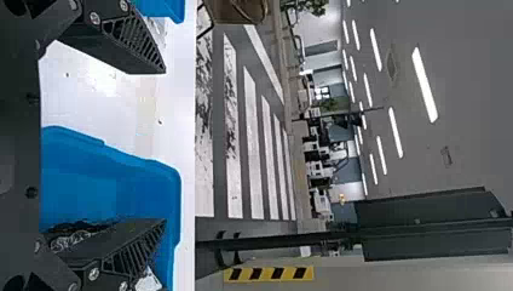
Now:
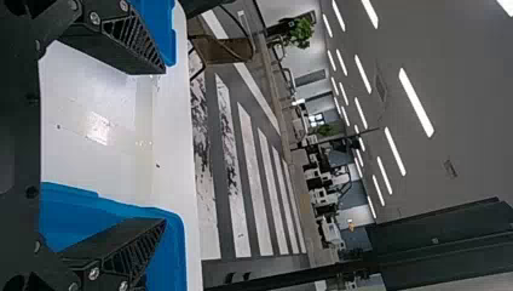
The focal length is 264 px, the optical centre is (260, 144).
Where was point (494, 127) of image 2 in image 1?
[498, 119]
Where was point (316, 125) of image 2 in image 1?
[321, 98]
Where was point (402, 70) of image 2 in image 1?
[416, 50]
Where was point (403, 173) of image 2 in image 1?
[400, 155]
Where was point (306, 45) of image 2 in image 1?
[322, 12]
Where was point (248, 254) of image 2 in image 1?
[240, 215]
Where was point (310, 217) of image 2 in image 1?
[303, 188]
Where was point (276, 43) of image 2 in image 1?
[290, 6]
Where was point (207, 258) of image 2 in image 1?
[201, 215]
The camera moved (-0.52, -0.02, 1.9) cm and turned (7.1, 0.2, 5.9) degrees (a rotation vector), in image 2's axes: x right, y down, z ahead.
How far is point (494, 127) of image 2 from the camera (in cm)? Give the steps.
Match in image 1: (498, 119)
Lens distortion: small
Without the rotation = (498, 119) rotated by (-7.1, -0.2, -5.9) degrees = (492, 128)
Parallax in x = 492 − 494 = -2 px, too small to triangulate
Estimated depth ≈ 261.8 cm
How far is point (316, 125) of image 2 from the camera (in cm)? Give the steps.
Match in image 1: (321, 98)
Lens distortion: small
Without the rotation = (321, 98) rotated by (-7.1, -0.2, -5.9) degrees = (316, 125)
Parallax in x = 316 − 316 = 0 px, too small to triangulate
Estimated depth ≈ 915.2 cm
